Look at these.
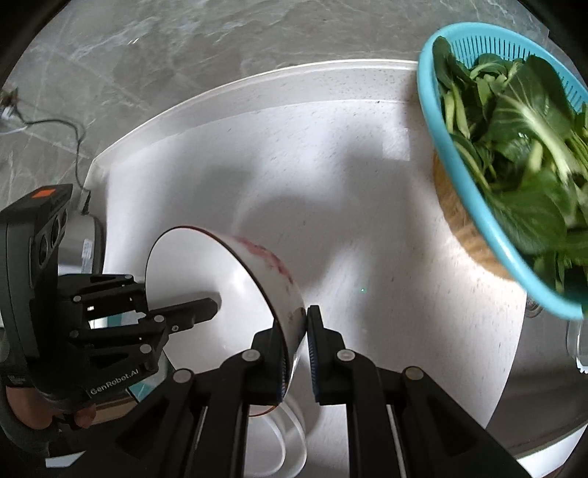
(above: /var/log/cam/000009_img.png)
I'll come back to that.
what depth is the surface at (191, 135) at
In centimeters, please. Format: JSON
{"answer_cm": 31.7}
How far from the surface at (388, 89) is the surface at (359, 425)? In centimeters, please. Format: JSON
{"answer_cm": 29.1}
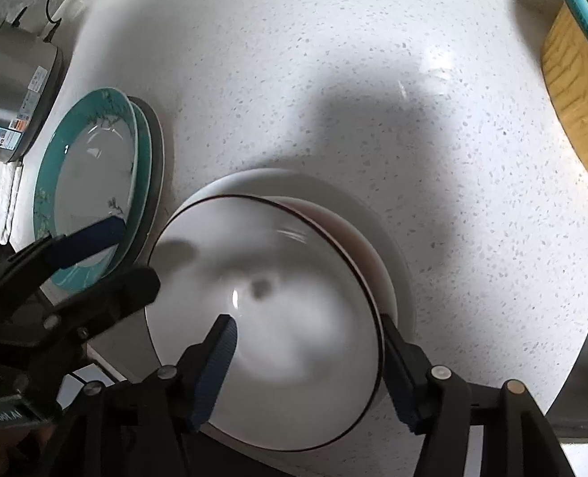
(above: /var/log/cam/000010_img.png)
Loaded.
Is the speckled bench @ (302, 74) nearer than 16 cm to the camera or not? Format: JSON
{"answer": false}
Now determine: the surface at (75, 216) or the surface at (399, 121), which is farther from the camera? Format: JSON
{"answer": "surface at (75, 216)"}
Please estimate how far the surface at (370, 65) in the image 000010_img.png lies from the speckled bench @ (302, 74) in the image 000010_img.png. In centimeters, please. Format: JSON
{"answer_cm": 5.8}
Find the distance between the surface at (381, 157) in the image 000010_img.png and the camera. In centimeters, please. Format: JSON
{"answer_cm": 19.0}
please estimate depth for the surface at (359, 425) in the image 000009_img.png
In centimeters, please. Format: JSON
{"answer_cm": 4.5}
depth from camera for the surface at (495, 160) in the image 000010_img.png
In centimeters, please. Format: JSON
{"answer_cm": 16.8}
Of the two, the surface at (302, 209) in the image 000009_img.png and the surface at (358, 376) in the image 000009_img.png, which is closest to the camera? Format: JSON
{"answer": "surface at (358, 376) in the image 000009_img.png"}
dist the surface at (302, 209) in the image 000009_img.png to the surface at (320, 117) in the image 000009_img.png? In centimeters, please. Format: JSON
{"answer_cm": 12.2}
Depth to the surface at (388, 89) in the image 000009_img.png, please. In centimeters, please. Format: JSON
{"answer_cm": 19.2}
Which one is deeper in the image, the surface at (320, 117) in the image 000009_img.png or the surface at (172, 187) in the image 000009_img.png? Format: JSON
{"answer": "surface at (172, 187) in the image 000009_img.png"}
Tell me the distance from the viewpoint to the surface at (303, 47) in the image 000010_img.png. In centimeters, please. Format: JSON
{"answer_cm": 20.3}
